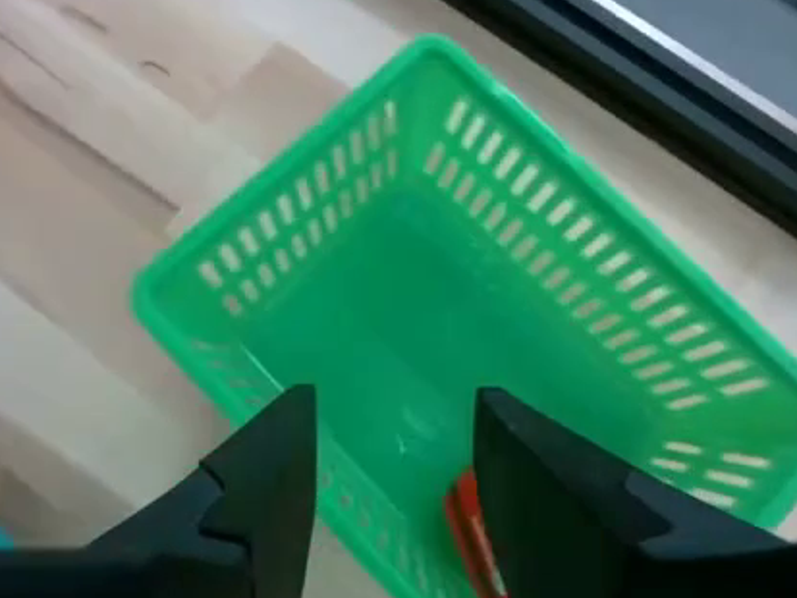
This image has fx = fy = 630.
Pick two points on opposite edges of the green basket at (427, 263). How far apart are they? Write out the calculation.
Actual size ≈ 11.0 cm
Opposite edges: (326, 521), (646, 222)
Size in the image = √((646 - 326)² + (521 - 222)²) = 438 px
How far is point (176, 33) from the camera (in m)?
0.232
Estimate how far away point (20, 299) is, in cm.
20.9
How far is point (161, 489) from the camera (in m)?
0.198
